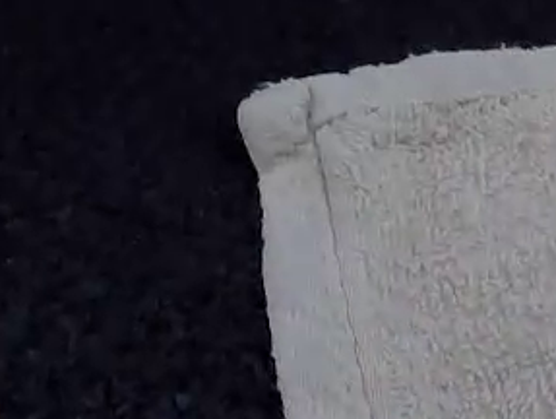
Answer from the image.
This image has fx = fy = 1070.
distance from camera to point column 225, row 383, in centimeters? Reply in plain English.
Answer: Point column 225, row 383 is at a depth of 16.8 centimeters.
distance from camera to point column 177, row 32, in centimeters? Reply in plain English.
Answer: Point column 177, row 32 is at a depth of 20.0 centimeters.
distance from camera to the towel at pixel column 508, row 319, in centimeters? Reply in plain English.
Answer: The towel at pixel column 508, row 319 is at a depth of 17.2 centimeters.
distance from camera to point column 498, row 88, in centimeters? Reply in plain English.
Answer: Point column 498, row 88 is at a depth of 19.3 centimeters.
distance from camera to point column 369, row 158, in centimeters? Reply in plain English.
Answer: Point column 369, row 158 is at a depth of 18.2 centimeters.
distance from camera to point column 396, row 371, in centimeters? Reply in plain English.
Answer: Point column 396, row 371 is at a depth of 16.6 centimeters.
